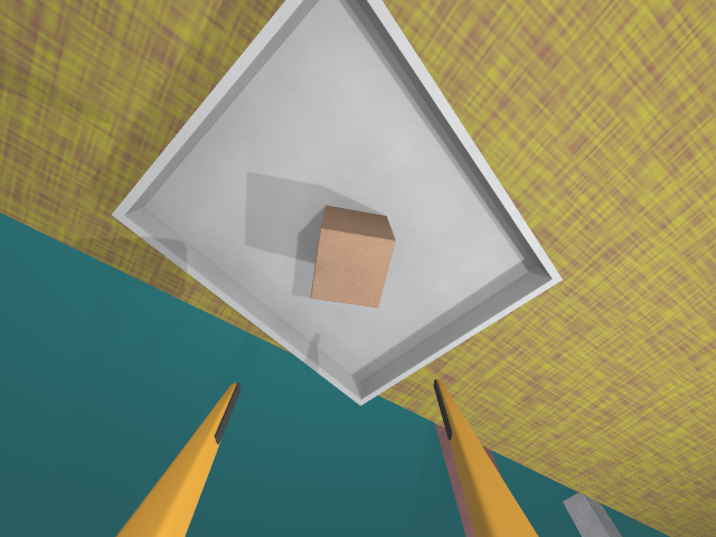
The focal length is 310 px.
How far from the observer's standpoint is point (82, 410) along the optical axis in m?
1.524

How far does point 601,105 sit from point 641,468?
22.32 inches

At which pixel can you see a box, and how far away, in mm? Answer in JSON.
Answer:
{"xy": [352, 256], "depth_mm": 231}

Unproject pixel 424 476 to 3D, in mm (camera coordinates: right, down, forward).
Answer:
(406, 1265, 1860)

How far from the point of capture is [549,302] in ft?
1.102

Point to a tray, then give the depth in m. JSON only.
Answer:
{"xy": [346, 148], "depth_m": 0.256}

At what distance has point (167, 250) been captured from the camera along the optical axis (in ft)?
0.864

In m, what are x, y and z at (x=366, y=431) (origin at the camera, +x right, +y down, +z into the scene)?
(0.046, 0.883, 1.656)

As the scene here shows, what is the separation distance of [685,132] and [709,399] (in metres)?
0.389

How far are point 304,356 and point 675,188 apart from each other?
389 millimetres

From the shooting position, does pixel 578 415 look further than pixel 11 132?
Yes

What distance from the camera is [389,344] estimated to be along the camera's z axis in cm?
35.2

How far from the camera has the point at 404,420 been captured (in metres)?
1.623

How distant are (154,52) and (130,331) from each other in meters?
1.438

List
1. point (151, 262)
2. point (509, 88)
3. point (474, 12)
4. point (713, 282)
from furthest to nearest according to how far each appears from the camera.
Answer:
1. point (713, 282)
2. point (151, 262)
3. point (509, 88)
4. point (474, 12)

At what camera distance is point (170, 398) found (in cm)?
150.5

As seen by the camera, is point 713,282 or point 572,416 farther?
point 572,416

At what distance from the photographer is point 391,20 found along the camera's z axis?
19.6cm

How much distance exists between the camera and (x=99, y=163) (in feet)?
0.850
